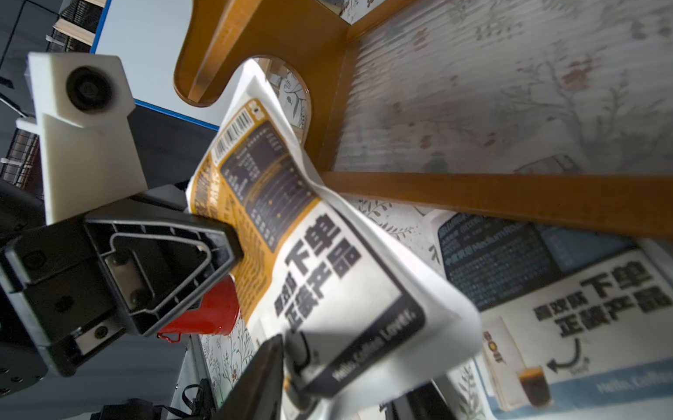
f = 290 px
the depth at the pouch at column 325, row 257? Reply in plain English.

About 7.7 centimetres.

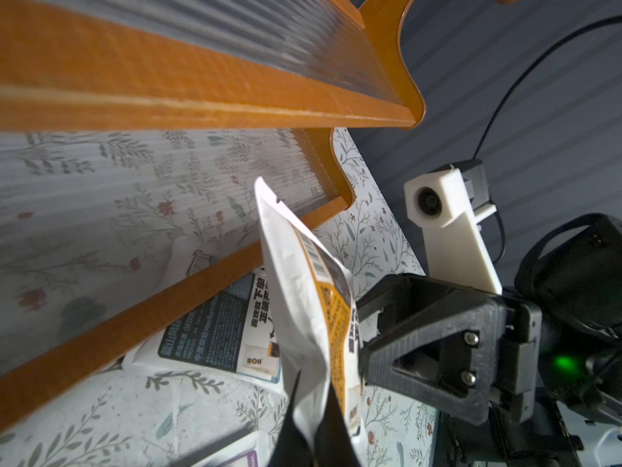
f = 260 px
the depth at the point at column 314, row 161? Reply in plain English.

About 40.1 centimetres.

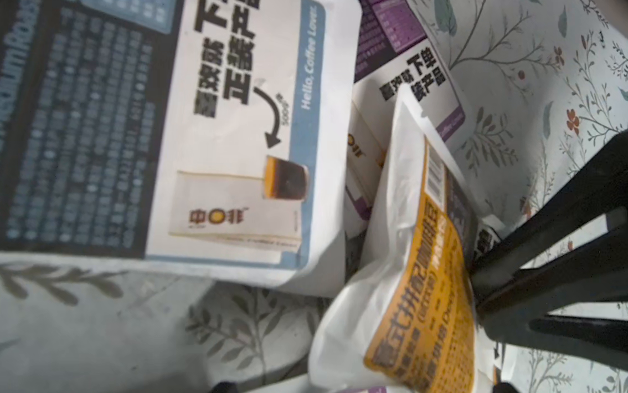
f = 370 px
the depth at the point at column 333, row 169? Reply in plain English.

About 11.4 centimetres.

